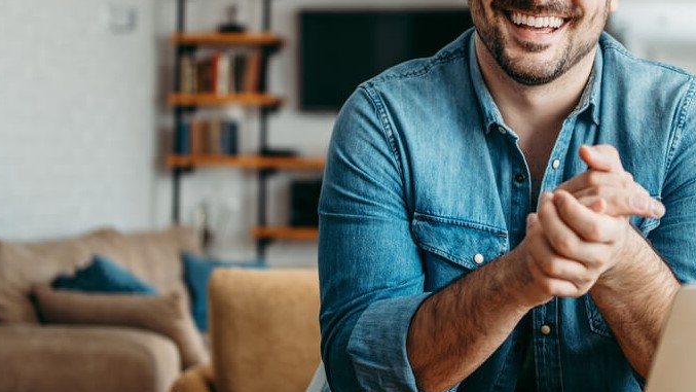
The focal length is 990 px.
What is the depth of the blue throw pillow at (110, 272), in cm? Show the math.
Edge pixels: (50, 284), (156, 289)
Actual size ≈ 40.2 cm
Size in the image = √((156 − 50)² + (289 − 284)²) = 106 px
Depth = focal length × actual size / size in the image = 990 × 40.2 / 106 = 375.5 cm
